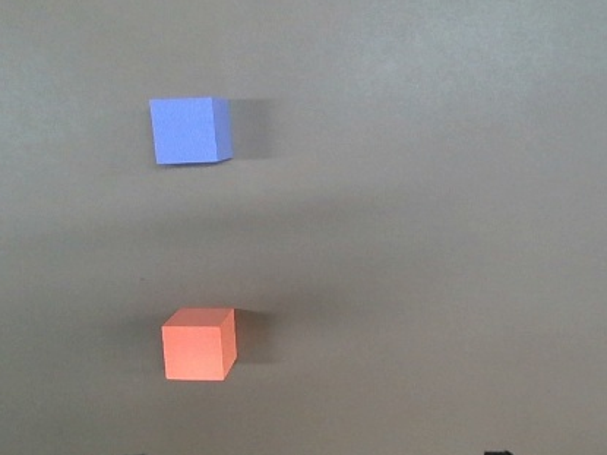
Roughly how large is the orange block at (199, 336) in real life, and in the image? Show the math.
True size ≈ 7.6 cm
Endpoints: (199, 309), (199, 379)
Size in pixels = 379 − 309 = 70 px
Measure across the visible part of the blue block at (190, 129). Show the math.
True size ≈ 5.9 cm
Endpoints: (189, 99), (192, 163)
Size in pixels = √((192 − 189)² + (163 − 99)²) = 64 px
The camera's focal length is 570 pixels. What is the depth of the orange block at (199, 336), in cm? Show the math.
Depth = focal length × true size ÷ size in pixels = 570 × 7.6 ÷ 70 = 61.9 cm
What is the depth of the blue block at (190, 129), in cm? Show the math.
Depth = focal length × true size ÷ size in pixels = 570 × 5.9 ÷ 64 = 52.5 cm
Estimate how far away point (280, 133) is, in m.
0.590
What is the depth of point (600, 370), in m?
0.644
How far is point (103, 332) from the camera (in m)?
0.656
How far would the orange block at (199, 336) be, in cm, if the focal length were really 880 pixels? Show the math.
Depth = focal length × true size ÷ size in pixels = 880 × 7.6 ÷ 70 = 95.5 cm
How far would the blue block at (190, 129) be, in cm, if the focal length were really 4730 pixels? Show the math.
Depth = focal length × true size ÷ size in pixels = 4730 × 5.9 ÷ 64 = 436.0 cm
